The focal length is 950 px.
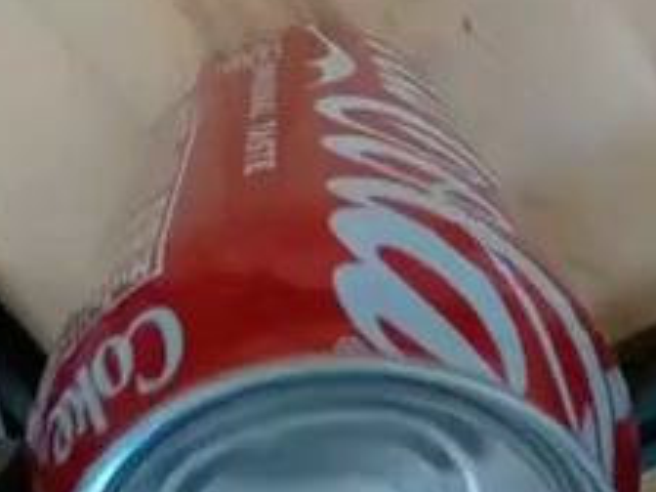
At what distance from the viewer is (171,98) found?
0.193 meters

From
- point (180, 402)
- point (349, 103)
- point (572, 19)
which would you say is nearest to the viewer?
point (180, 402)

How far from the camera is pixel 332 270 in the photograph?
0.088 m

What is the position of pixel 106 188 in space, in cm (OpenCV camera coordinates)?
(-4.7, -1.2, 20.1)

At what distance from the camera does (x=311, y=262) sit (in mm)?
88

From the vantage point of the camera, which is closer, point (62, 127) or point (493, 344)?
point (493, 344)

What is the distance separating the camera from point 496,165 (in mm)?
199

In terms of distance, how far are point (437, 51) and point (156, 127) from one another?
0.058m

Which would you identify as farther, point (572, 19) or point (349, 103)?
point (572, 19)

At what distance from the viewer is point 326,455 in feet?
0.268

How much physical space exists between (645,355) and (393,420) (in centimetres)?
14.5

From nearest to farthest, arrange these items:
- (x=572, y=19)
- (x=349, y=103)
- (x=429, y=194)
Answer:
(x=429, y=194) → (x=349, y=103) → (x=572, y=19)

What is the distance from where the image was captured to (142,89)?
7.59 inches

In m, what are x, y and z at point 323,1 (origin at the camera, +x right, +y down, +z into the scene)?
(-0.001, -0.046, 0.186)

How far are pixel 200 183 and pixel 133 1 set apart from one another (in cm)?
8.9

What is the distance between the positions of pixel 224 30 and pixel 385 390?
0.404 ft

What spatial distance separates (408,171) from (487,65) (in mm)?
88

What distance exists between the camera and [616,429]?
0.091 meters

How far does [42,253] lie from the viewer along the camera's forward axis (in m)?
0.208

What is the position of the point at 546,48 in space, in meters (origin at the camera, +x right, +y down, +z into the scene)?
(0.042, -0.038, 0.190)

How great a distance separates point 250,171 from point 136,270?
0.061 ft

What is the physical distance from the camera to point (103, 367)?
0.087 m

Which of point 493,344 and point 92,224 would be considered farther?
point 92,224
